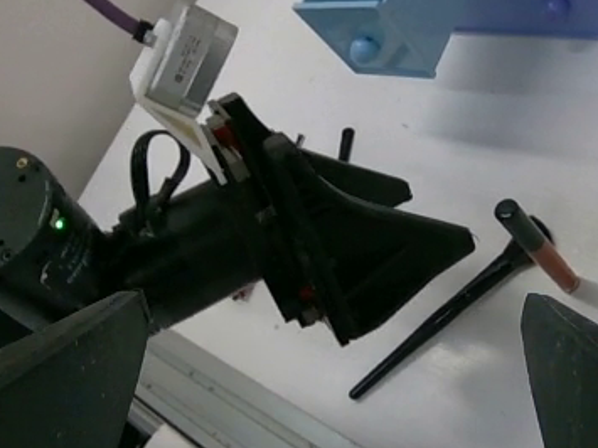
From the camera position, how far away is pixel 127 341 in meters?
0.142

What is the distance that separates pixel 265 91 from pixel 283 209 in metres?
0.423

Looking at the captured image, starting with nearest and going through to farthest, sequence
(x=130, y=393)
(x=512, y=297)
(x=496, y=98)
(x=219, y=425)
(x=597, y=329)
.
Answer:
(x=597, y=329), (x=130, y=393), (x=512, y=297), (x=496, y=98), (x=219, y=425)

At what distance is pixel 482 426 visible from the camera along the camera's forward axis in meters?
0.395

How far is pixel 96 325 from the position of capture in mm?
126

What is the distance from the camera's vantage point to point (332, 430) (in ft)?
1.526

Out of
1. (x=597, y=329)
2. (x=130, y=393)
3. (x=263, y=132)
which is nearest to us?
(x=597, y=329)

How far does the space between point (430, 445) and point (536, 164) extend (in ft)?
0.667

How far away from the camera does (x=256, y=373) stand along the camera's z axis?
0.529 metres

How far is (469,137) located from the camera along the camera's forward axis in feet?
1.627

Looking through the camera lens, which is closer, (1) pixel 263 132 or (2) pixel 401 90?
(1) pixel 263 132

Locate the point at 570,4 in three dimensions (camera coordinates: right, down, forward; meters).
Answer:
(0.187, -0.152, 0.440)

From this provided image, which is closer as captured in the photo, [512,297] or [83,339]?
[83,339]

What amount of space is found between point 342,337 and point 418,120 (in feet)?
0.921

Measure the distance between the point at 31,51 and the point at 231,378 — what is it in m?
0.512

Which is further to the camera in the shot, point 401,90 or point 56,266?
point 401,90

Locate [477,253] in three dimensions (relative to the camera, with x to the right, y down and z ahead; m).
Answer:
(0.123, 0.020, 0.448)

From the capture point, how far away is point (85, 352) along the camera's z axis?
0.396ft

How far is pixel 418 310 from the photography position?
0.459m

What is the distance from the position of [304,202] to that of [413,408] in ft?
0.678

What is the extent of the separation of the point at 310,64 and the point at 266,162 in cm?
40.6

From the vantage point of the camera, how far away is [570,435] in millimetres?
111

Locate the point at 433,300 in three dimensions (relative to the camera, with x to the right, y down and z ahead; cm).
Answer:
(9.4, 5.3, 45.4)
